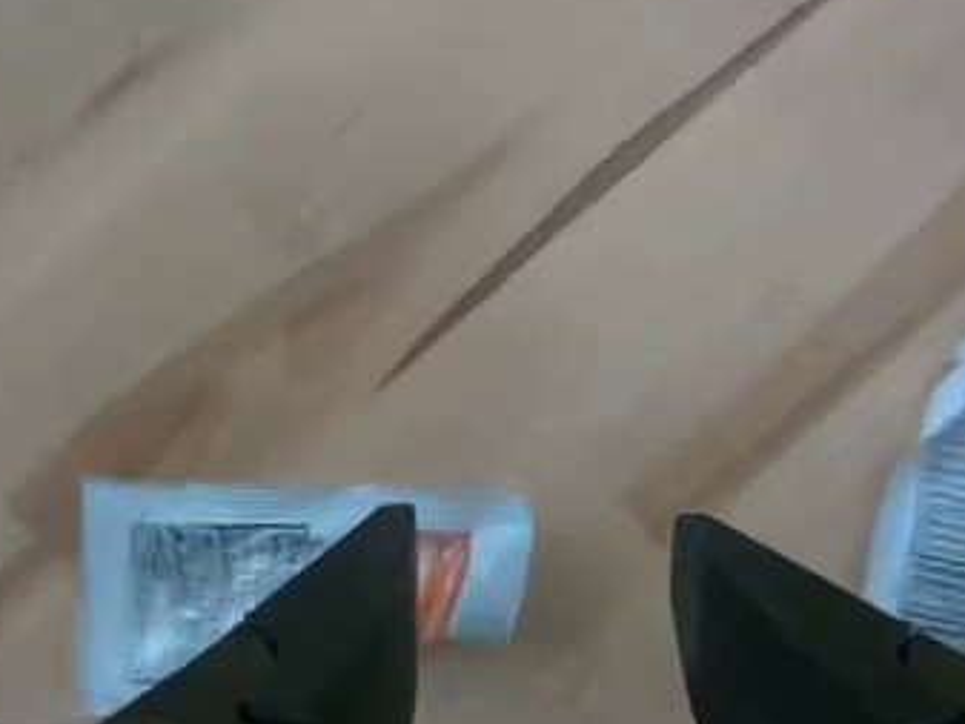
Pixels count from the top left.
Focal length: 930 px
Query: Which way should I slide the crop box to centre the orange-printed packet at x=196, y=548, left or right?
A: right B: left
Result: B
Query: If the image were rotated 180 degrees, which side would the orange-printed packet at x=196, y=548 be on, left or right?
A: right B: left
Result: A
